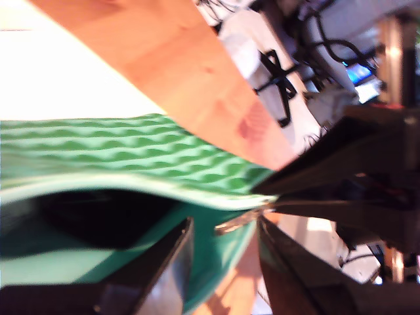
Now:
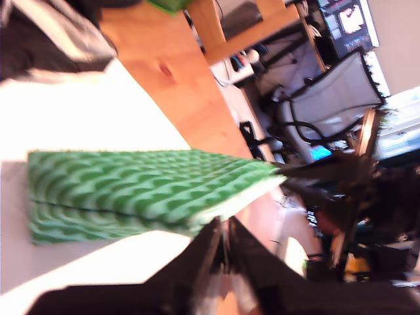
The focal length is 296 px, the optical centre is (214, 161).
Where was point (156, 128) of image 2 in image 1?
[84, 79]
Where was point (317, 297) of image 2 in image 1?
on the gripper
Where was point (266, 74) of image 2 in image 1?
out of view
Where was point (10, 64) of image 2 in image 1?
out of view
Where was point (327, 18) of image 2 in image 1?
out of view
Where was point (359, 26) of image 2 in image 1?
out of view
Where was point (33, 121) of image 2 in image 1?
out of view
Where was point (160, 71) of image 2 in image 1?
out of view
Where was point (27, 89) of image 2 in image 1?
out of view
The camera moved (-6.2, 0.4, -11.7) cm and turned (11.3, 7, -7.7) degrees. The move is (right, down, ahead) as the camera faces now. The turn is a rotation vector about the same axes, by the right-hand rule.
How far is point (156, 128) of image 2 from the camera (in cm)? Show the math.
In image 1: (84, 79)
Lens distortion: small
Corrected for the turn = (84, 79) rotated by (-11.3, -7, 7.7) degrees = (54, 117)
Disparity in x = 54 - 156 = -102 px
Pixels from centre = 54 - 214 = -160 px
Depth = (focal length * move right - pixels from centre * move ahead) / disparity = (296 * (-6.2) - (-160) * (-11.7)) / (-102) = (-1835.2 - 1872) / (-102) = -3707.2 / (-102) = 36.3 cm
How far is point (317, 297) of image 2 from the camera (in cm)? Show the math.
In image 1: it moves with the camera, so can't triangulate
Depth by eye: about 5.4 cm
